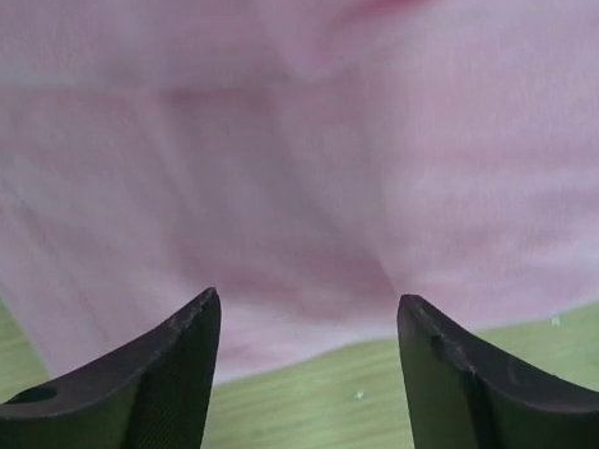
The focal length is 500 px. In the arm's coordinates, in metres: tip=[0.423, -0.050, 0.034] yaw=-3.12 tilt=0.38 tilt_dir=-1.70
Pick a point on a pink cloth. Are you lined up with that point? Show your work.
Pink cloth: pixel (320, 126)
Going straight down, the gripper lands at: (308, 262)
Offset right in the picture ≈ 0.004 m
Offset up in the picture ≈ 0.047 m
Picture right, in the arm's axes = (cos(yaw), sin(yaw)) = (cos(-3.12), sin(-3.12)) = (-1.000, -0.022)
Picture up, in the arm's axes = (-sin(yaw), cos(yaw)) = (0.022, -1.000)
Move = offset right * picture right + offset up * picture up = 0.004 * (-1.000, -0.022) + 0.047 * (0.022, -1.000) = (-0.003, -0.047) m
Goal = tip + move = (0.423, -0.050) + (-0.003, -0.047) = (0.420, -0.097) m
Distance to move = sqrt((-0.003)^2 + (-0.047)^2) = 0.047 m
Lined up (within 0.02 m)? 0.047 >= 0.02, so no
